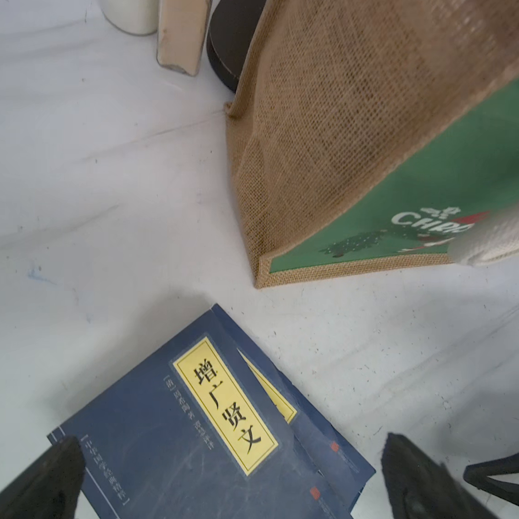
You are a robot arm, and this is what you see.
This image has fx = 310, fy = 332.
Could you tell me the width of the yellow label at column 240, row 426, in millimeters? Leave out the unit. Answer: 29
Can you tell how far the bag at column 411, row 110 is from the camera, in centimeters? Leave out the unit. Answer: 12
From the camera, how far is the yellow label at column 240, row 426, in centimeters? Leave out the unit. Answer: 22
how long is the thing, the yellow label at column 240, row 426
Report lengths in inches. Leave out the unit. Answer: 4
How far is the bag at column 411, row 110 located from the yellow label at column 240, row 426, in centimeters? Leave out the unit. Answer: 20
